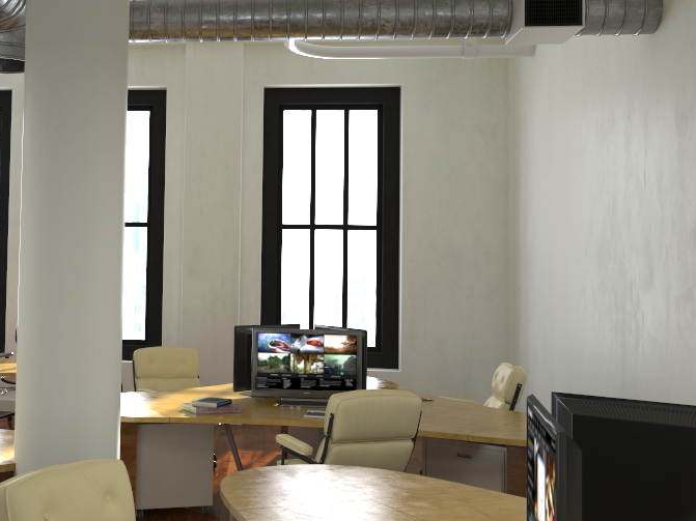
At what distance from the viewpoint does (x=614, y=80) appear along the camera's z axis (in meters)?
7.90

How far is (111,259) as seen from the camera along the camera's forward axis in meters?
4.29

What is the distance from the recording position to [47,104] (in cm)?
417

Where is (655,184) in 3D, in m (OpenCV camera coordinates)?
(2.10, -0.54, 7.13)

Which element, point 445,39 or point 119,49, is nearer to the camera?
point 119,49

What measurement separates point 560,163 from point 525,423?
11.2 ft

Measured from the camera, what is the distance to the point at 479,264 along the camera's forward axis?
11.0 m

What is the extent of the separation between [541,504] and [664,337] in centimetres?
445

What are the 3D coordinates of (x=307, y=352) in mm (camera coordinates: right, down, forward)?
(-301, 680, 6909)

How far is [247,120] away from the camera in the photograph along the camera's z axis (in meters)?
10.9

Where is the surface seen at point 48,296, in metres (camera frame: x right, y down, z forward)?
(-1.38, 0.18, 4.14)

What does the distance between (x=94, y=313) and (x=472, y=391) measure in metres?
7.35

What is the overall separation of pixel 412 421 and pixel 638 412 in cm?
257

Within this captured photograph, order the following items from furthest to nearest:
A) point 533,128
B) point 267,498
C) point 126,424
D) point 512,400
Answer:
point 533,128 > point 512,400 > point 126,424 > point 267,498

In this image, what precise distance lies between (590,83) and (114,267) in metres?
5.38

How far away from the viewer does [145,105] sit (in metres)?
11.0

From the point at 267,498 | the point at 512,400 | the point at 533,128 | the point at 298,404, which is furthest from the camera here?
the point at 533,128

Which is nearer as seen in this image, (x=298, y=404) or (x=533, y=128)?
(x=298, y=404)

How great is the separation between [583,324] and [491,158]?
10.0 ft

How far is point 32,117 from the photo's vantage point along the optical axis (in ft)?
13.8

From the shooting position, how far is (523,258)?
34.3 feet

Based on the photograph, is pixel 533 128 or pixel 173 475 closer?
pixel 173 475

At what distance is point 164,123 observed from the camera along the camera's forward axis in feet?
35.9
